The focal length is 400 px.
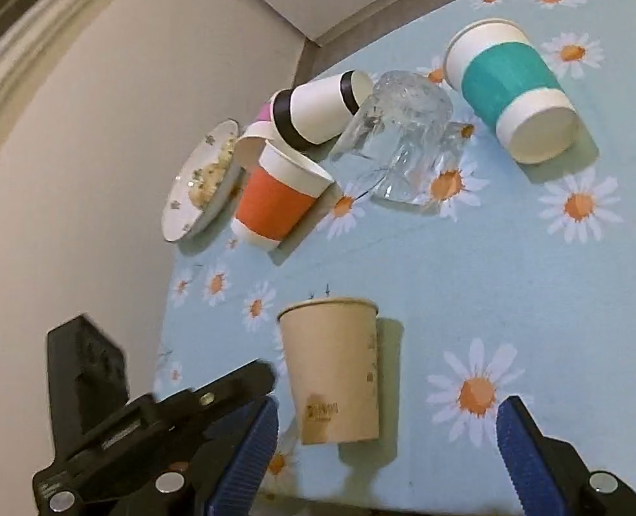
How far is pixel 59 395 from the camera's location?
0.624 feet

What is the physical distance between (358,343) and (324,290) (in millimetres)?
105

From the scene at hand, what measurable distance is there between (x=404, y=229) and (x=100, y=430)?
24.8 centimetres

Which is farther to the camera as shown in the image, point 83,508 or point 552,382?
point 552,382

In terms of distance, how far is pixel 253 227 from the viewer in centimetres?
37.6

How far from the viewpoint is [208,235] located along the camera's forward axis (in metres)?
0.56

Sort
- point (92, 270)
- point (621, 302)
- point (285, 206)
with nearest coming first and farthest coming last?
point (621, 302), point (285, 206), point (92, 270)

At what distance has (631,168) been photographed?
0.616 ft

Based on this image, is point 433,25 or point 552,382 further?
point 433,25

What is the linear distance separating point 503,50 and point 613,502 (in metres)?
0.26

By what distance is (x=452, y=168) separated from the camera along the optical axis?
292mm

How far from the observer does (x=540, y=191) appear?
0.756 ft

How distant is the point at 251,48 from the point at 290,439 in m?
1.42

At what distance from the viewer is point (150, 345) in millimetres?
818

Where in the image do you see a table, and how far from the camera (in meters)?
(518,278), 0.221 meters

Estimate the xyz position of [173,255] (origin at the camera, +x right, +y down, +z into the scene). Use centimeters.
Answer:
(-35.5, -1.2, 92.8)

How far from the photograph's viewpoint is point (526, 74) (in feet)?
0.67

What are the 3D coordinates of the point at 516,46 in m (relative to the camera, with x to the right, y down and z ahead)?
(0.123, -0.146, 0.214)
